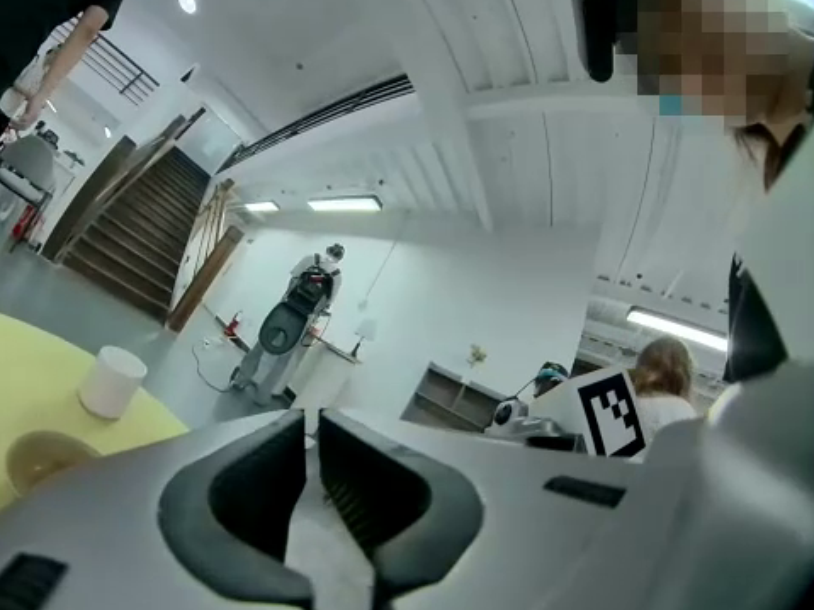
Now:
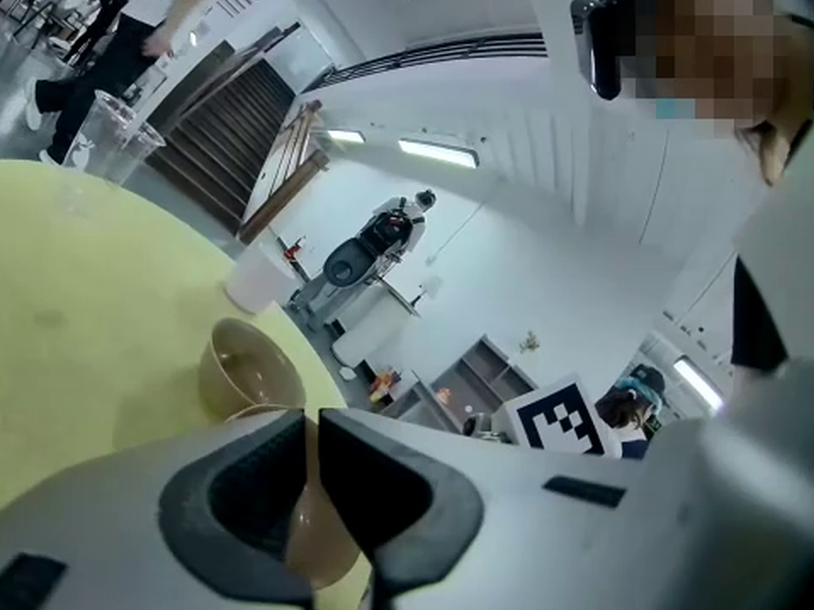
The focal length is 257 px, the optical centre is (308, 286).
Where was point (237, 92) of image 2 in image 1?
[151, 182]
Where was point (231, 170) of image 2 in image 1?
[153, 260]
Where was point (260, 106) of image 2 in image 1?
[176, 192]
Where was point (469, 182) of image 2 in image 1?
[379, 224]
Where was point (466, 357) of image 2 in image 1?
[420, 390]
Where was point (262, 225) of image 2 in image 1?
[190, 308]
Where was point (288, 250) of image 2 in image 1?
[227, 328]
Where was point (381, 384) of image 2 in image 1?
hidden
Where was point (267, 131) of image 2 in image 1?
[186, 216]
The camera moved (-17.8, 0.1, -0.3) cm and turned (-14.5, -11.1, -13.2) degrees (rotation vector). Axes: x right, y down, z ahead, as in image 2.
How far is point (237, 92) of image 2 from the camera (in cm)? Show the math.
In image 1: (151, 182)
Lens distortion: too large to triangulate
Estimated depth ≈ 330.6 cm
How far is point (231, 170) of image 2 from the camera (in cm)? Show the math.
In image 1: (153, 260)
Lens distortion: too large to triangulate
Estimated depth ≈ 280.1 cm
